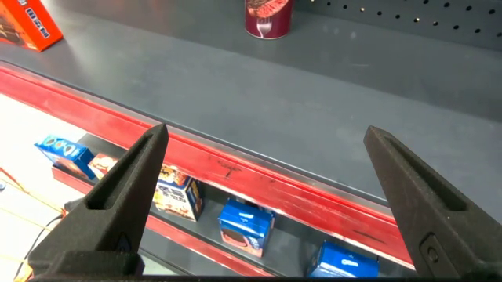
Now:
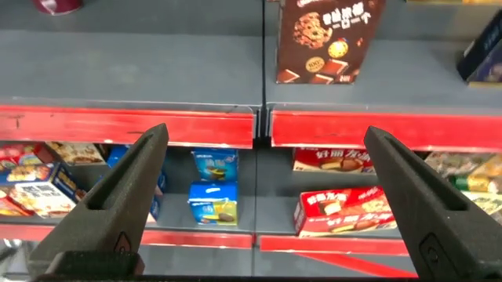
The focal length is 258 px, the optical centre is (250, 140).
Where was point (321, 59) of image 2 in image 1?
out of view
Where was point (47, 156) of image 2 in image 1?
hidden
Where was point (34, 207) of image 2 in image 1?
[157, 201]
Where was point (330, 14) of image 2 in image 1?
out of view
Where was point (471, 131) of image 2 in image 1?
out of view
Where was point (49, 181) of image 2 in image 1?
[184, 189]
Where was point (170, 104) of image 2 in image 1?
hidden
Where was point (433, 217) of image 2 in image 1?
on the gripper
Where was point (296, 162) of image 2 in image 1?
hidden
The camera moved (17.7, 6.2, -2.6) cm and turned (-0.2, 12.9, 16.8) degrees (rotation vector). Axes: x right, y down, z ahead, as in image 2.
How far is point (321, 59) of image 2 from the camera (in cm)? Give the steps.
In image 1: out of view, so can't triangulate
Depth ≈ 25.0 cm
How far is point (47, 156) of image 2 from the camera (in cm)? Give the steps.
In image 1: hidden, so can't triangulate
Depth ≈ 58.7 cm
